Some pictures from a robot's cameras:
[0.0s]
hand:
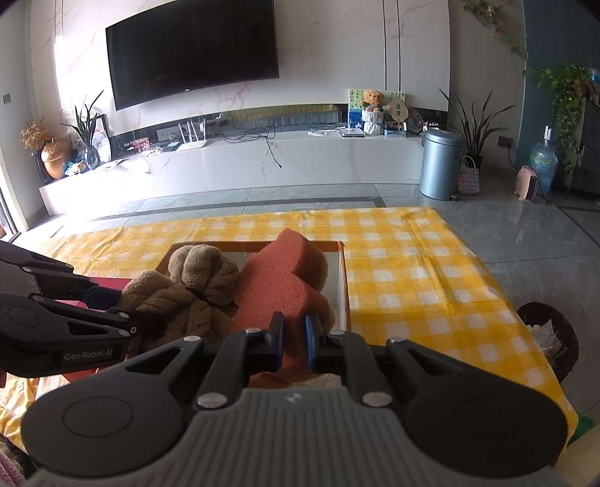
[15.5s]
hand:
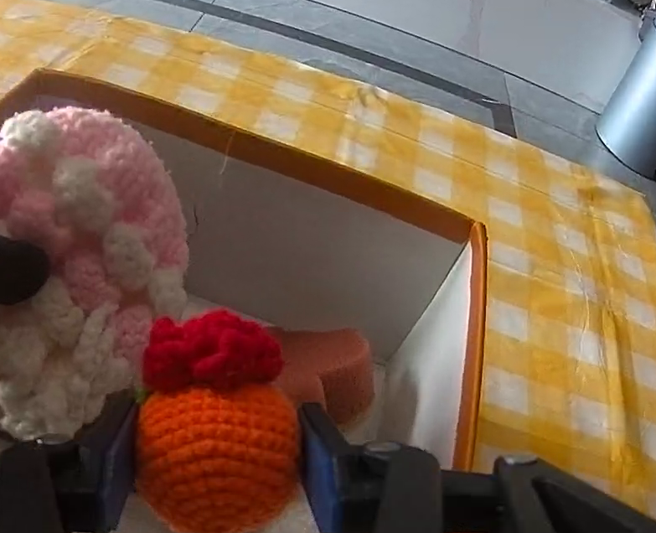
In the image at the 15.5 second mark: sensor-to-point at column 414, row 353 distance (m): 0.3
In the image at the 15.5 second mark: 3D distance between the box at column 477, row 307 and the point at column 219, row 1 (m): 1.4
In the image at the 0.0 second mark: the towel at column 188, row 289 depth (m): 0.2
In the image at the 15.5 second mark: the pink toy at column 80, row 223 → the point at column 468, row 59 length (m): 1.6
